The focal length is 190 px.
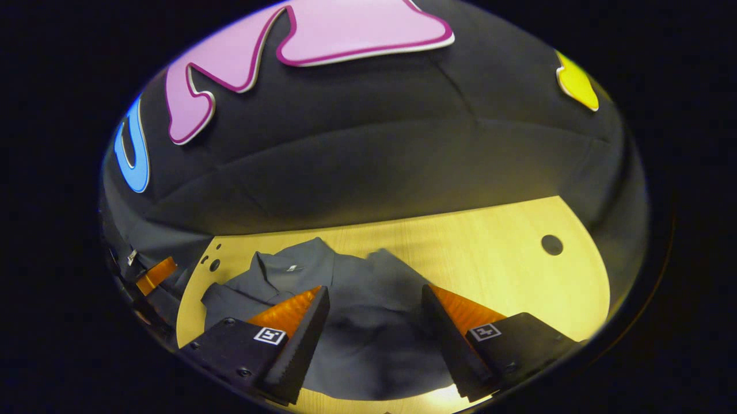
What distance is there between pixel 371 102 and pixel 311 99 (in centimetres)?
6.4

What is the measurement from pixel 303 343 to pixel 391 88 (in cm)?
24.6

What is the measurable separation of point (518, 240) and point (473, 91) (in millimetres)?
307

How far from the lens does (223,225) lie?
393mm

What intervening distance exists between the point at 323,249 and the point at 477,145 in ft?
1.134

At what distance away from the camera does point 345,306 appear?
0.258 meters

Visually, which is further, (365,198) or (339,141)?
(365,198)

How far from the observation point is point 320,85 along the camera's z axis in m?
0.142

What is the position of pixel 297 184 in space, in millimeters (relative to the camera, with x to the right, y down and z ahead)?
(-113, -48, 272)

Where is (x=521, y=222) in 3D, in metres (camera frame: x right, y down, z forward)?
(0.326, 0.027, 0.296)

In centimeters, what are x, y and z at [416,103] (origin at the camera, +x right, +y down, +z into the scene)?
(5.1, -13.4, 16.6)

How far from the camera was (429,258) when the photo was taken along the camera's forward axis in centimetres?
30.8

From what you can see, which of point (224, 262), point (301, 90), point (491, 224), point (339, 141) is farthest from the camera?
point (224, 262)

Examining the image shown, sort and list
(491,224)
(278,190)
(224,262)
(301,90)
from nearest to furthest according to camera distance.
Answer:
1. (301,90)
2. (278,190)
3. (491,224)
4. (224,262)

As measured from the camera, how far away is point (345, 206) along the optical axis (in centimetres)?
33.1

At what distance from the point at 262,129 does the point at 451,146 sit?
9.60 inches

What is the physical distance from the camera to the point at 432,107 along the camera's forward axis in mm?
169

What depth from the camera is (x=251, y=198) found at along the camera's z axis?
0.295 metres

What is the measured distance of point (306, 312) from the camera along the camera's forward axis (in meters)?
0.102

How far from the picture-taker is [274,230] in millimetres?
427

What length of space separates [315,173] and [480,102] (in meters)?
0.249

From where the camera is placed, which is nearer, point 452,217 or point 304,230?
point 452,217

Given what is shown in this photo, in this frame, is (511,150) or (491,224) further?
(491,224)
